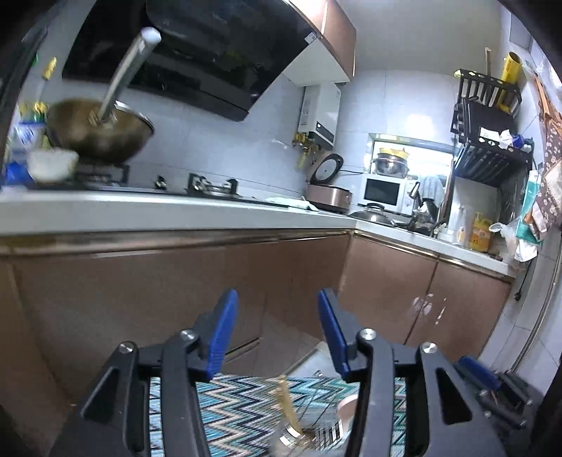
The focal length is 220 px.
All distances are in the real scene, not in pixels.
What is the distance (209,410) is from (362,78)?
2211mm

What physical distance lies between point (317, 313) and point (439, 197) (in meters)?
1.006

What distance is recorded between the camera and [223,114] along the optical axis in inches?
34.34

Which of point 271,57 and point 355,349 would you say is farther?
point 271,57

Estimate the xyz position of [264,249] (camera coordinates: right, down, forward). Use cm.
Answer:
(-3.4, 2.9, 51.5)

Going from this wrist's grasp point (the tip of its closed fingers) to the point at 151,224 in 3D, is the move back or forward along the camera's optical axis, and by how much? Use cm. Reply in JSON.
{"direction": "forward", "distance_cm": 14.9}

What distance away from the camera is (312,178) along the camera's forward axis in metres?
1.473

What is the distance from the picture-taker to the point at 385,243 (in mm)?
925

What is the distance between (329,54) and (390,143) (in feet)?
2.942

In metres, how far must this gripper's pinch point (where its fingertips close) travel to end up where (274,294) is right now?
0.493

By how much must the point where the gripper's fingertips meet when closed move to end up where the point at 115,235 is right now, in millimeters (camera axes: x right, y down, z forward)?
(-229, -38, 109)

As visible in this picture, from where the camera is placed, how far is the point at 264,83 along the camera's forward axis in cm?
80.4

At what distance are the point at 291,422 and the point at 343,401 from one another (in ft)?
0.241

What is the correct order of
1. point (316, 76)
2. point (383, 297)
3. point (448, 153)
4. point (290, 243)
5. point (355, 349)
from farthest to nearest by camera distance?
1. point (448, 153)
2. point (316, 76)
3. point (383, 297)
4. point (290, 243)
5. point (355, 349)

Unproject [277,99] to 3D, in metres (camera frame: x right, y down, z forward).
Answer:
(-0.004, -0.863, 1.156)

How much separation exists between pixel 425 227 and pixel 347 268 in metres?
0.645

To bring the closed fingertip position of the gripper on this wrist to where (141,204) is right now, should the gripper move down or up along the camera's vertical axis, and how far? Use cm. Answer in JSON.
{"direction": "up", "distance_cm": 8.2}

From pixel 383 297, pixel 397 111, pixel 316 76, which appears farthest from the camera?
pixel 397 111

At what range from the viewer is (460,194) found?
1.056 meters

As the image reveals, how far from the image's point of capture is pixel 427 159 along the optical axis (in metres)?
1.262

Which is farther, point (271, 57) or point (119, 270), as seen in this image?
point (271, 57)

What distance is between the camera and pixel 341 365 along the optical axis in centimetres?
7.3

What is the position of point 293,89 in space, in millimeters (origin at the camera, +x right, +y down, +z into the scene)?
(106, -1011, 1231)

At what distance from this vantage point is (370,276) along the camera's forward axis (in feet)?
3.193

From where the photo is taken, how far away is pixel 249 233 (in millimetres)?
462

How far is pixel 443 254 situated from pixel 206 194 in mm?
965

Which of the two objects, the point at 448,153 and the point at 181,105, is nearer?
the point at 181,105
